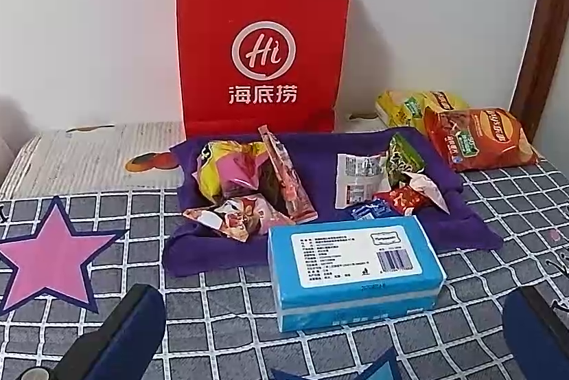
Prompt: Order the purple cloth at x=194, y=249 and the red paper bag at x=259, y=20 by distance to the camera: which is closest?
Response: the purple cloth

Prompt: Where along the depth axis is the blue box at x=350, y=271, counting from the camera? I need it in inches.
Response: 14.6 inches

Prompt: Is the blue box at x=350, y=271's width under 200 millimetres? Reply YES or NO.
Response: YES

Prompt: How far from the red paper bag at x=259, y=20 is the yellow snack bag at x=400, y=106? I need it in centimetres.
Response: 28.2 centimetres

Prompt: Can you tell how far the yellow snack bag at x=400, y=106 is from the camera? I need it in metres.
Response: 0.682 metres

